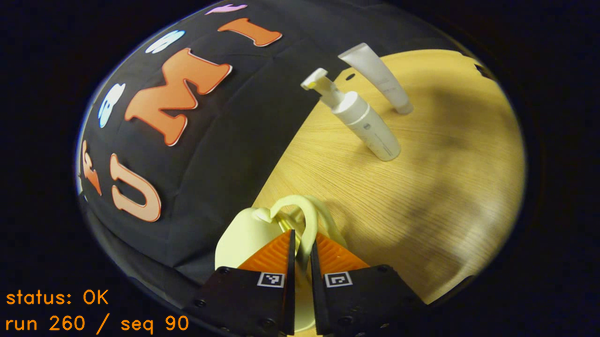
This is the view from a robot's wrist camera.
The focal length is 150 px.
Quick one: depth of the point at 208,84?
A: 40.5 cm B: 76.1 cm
A

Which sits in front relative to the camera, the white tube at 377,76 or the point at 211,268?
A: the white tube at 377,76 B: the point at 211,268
A

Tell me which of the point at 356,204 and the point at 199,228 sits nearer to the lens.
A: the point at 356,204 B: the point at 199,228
A

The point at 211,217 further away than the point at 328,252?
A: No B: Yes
B

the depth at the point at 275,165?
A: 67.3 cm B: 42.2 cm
A

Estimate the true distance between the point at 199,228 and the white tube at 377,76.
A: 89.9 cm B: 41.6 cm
A

